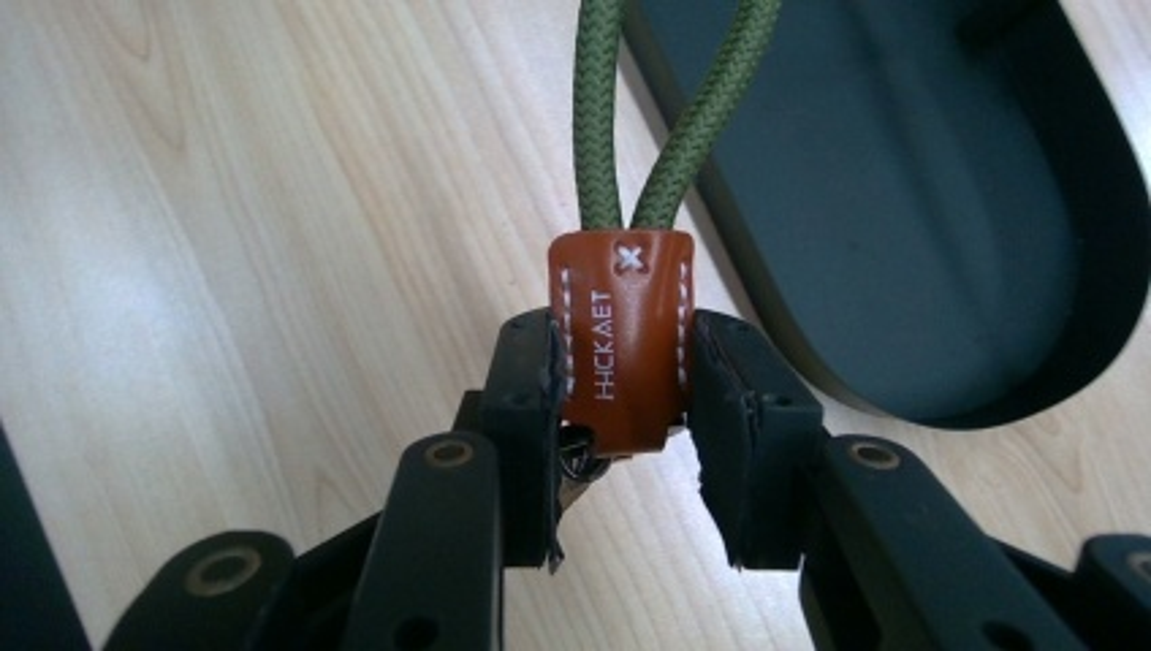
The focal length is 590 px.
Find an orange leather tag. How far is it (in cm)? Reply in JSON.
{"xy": [617, 269], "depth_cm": 9.3}
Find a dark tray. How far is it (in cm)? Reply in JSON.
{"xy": [921, 183], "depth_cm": 25.3}
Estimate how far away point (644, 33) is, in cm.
23.2
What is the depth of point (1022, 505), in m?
0.246
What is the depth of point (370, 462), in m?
0.231
